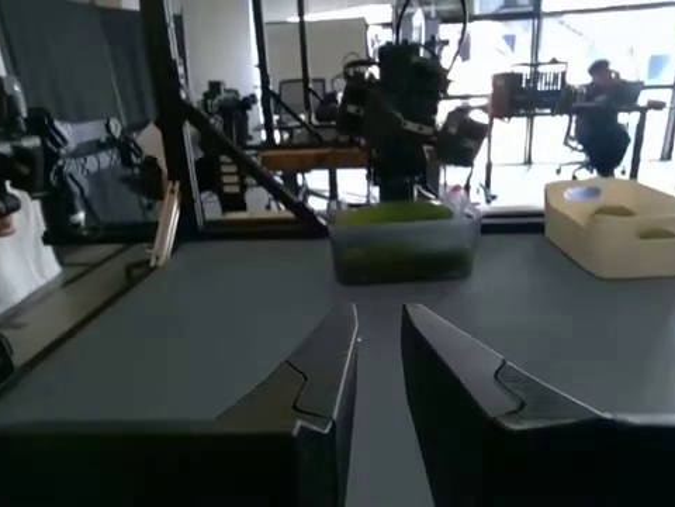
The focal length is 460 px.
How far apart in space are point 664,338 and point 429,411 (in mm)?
462

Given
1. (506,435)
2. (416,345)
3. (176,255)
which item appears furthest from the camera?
(176,255)

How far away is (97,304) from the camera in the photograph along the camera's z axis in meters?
0.61

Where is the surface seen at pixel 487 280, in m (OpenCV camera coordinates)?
(0.198, 0.036, 0.600)

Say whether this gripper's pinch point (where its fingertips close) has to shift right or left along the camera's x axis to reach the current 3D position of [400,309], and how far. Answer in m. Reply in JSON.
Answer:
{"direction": "right", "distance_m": 0.060}

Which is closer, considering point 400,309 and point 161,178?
point 400,309

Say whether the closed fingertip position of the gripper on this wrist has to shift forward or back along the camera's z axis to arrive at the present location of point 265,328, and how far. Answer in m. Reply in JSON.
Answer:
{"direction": "forward", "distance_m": 0.401}

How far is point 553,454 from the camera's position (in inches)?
1.73

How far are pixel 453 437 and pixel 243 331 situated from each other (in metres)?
0.46

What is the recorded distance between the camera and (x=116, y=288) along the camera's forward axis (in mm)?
664

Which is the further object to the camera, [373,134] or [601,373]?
[373,134]

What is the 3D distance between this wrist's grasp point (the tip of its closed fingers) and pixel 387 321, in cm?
40.1

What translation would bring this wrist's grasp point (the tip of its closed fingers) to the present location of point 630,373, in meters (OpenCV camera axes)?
(0.236, 0.083, 0.271)

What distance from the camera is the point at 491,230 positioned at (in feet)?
2.55

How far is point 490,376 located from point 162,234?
76.1cm

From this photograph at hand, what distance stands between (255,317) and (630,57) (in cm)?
394.5

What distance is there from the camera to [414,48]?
57.6 centimetres

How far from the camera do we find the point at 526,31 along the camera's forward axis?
3.28m

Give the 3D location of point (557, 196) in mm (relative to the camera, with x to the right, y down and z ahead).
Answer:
(356, -92, 730)

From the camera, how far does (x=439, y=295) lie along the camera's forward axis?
0.57 meters

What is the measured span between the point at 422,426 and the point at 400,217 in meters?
0.58

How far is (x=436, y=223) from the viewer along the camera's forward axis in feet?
1.92

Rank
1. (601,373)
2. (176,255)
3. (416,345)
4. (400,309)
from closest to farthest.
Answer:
(416,345), (601,373), (400,309), (176,255)

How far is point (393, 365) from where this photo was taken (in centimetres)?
41.5

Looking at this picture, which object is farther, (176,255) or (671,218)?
(176,255)

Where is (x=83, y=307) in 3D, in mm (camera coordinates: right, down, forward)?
(-335, 72, 607)

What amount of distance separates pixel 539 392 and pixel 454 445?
0.052 feet
